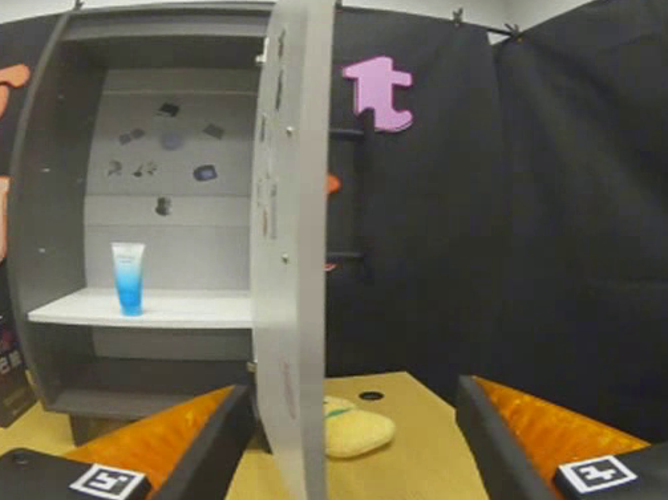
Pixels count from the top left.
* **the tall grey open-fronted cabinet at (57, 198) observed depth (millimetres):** 674
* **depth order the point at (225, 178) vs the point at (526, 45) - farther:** point at (526, 45)
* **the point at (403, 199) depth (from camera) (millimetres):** 1164
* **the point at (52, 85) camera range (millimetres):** 580
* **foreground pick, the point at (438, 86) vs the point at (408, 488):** point at (408, 488)
